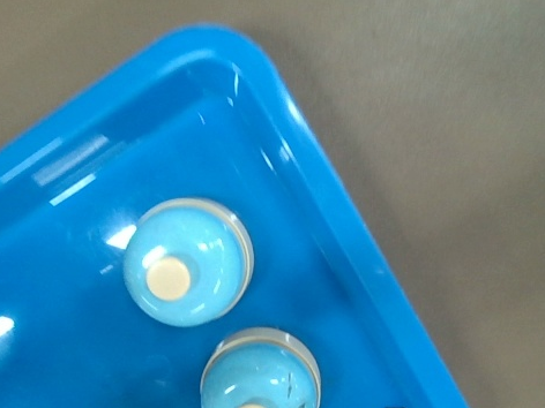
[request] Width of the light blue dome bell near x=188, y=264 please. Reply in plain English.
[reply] I'd put it at 6.2 cm.
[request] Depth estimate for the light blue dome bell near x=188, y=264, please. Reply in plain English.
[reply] Its depth is about 20.2 cm.
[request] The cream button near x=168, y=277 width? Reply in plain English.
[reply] 2.0 cm wide.
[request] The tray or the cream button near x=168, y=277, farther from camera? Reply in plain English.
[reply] The tray, I'd say.
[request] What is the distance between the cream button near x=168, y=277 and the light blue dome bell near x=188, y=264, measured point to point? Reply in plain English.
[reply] It's about 1.1 cm.
